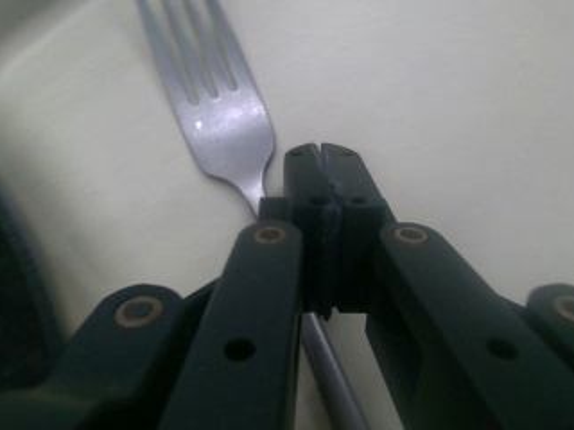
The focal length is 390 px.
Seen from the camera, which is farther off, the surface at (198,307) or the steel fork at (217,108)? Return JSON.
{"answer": "steel fork at (217,108)"}
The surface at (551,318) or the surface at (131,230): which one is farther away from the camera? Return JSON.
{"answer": "surface at (131,230)"}
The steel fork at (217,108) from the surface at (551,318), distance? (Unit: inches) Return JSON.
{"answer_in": 3.6}
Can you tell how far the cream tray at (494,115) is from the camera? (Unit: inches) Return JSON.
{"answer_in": 4.4}
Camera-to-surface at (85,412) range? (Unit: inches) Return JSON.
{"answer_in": 1.8}
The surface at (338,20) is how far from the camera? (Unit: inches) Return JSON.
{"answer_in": 4.4}
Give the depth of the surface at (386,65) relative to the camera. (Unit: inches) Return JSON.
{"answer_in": 4.4}
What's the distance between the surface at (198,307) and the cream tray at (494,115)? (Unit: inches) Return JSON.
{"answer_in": 3.9}
